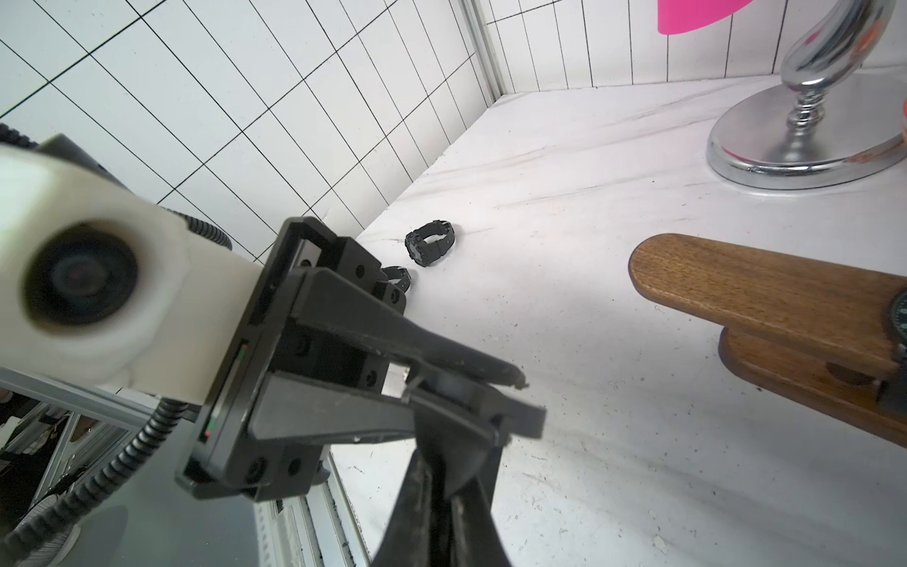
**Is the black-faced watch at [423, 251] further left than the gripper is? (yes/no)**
yes

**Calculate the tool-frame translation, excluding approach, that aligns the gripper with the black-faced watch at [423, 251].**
3.0 cm left, 8.8 cm down

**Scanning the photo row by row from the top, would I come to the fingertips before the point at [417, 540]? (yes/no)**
yes

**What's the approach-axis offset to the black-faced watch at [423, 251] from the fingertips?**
39.4 cm

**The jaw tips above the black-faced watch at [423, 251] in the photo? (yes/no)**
no

